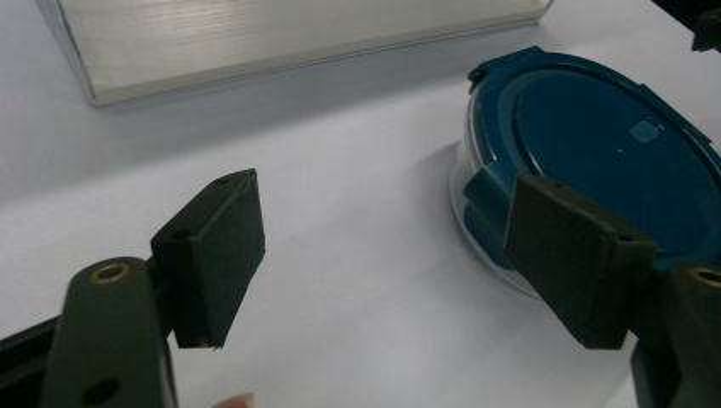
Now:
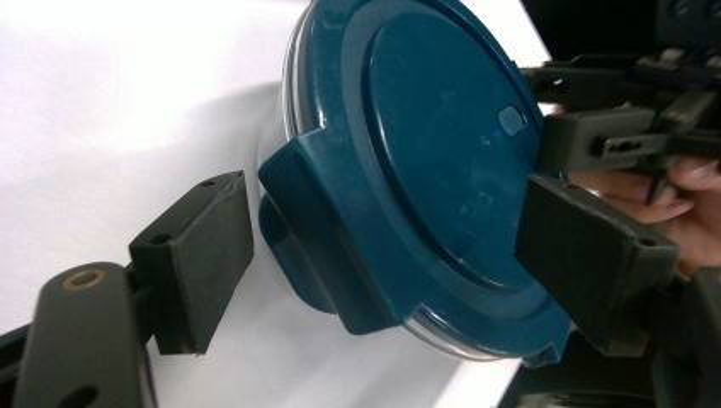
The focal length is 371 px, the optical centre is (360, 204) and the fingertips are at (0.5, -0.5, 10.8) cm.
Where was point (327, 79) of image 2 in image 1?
[492, 134]
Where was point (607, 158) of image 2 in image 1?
out of view
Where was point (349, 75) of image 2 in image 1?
[504, 129]
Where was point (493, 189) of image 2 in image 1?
[630, 186]
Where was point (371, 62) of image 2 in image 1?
[517, 118]
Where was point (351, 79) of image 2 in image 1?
[505, 130]
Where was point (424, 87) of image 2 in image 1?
[559, 126]
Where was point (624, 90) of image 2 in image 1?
out of view
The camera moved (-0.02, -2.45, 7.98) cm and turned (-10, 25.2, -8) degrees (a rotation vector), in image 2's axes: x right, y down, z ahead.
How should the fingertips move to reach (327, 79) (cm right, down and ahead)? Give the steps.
In image 1: (492, 134)
Lens distortion: small, but the point shifts too little to triangulate reliably
Depth by eye ≈ 9.5 cm
Right of the camera = (x − centre x) × depth ÷ focal length = (327 − 360) × 9.5 ÷ 371 = -0.8 cm
Down from the camera = (y − centre y) × depth ÷ focal length = (79 − 204) × 9.5 ÷ 371 = -3.2 cm
From the fingertips = (right, down, depth) − fingertips = (-0.8, -3.2, 9.5) − (0.5, -0.5, 10.8) = (-1.3, -2.7, -1.3) cm
Between the fingers? no
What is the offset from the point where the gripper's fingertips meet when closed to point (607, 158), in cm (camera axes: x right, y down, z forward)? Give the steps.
In image 1: out of view, so can't triangulate
Depth by eye ≈ 14.3 cm
Right of the camera = (x − centre x) × depth ÷ focal length = (607 − 360) × 14.3 ÷ 371 = 9.5 cm
Down from the camera = (y − centre y) × depth ÷ focal length = (158 − 204) × 14.3 ÷ 371 = -1.8 cm
From the fingertips = (right, down, depth) − fingertips = (9.5, -1.8, 14.3) − (0.5, -0.5, 10.8) = (9.0, -1.3, 3.5) cm
Between the fingers? no
